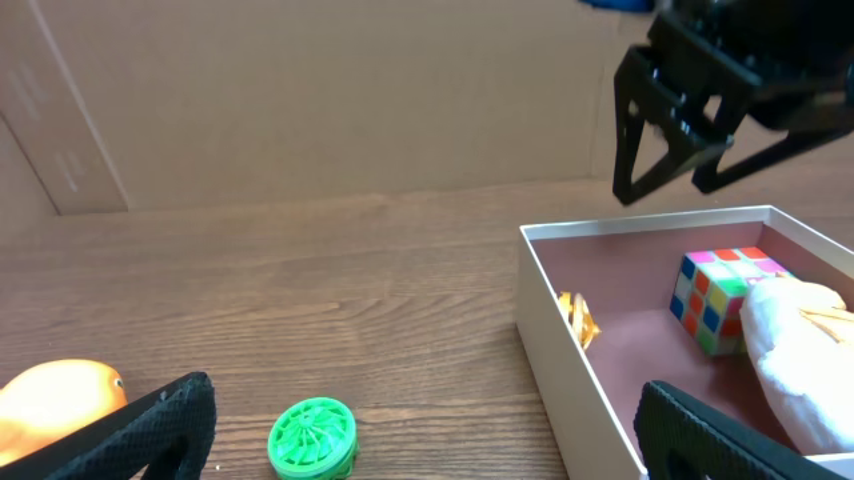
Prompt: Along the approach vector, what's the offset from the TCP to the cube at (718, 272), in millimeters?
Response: 197 mm.

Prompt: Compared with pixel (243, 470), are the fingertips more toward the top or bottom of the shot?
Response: Top.

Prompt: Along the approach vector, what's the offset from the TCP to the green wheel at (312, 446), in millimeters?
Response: 101 mm.

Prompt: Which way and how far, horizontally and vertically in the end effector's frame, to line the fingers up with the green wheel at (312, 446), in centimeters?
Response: 6.6 cm left; 14.3 cm down.

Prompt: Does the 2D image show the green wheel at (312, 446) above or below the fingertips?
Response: Below.

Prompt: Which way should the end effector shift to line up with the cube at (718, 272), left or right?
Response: Right.

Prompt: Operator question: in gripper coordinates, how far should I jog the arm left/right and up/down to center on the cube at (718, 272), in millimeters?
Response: 209 mm right; 84 mm down.

